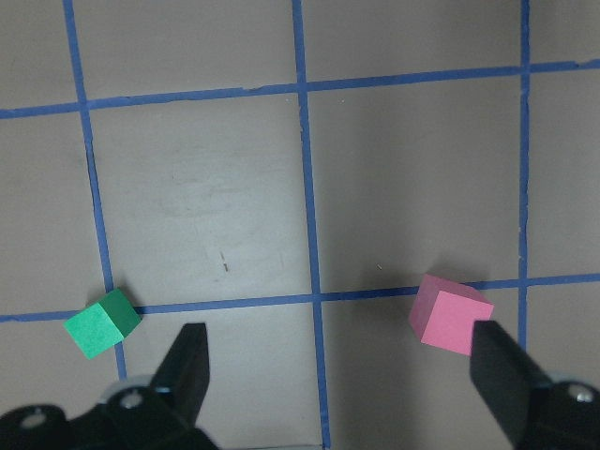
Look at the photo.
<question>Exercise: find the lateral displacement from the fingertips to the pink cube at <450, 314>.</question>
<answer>Right 0.128 meters</answer>
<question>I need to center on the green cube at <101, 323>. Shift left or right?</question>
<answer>Left</answer>
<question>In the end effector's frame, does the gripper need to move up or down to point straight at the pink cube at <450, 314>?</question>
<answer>Down</answer>
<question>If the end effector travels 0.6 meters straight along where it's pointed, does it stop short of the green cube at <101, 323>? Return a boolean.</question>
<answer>False</answer>
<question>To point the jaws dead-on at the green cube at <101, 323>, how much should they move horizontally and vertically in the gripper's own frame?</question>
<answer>Left 0.234 meters; down 0.127 meters</answer>
